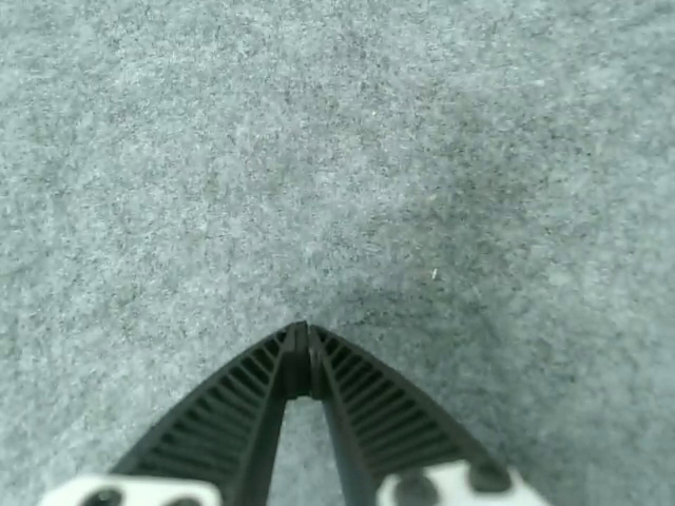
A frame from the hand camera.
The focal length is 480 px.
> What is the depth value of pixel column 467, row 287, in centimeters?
16.2 cm.
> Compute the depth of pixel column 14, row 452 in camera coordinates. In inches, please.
6.3 in.
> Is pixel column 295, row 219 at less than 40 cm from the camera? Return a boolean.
True
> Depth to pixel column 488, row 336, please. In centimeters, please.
15.6 cm.
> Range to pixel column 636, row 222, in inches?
6.4 in.
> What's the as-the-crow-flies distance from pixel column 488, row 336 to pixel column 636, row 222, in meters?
0.065 m.
